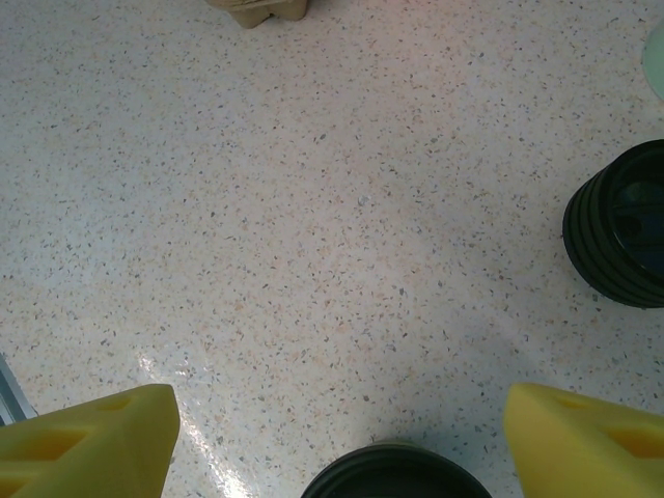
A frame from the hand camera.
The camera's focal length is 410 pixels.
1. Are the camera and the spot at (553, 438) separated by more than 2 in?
yes
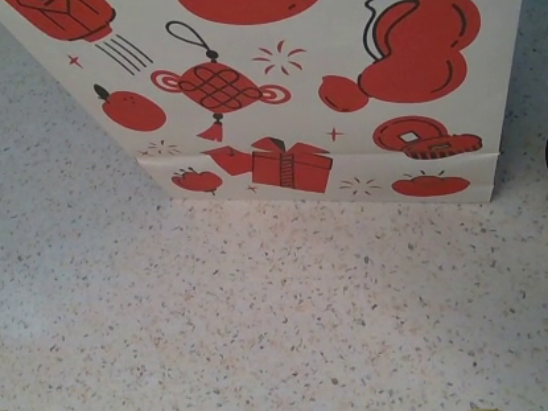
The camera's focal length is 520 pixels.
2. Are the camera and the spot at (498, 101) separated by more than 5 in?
yes
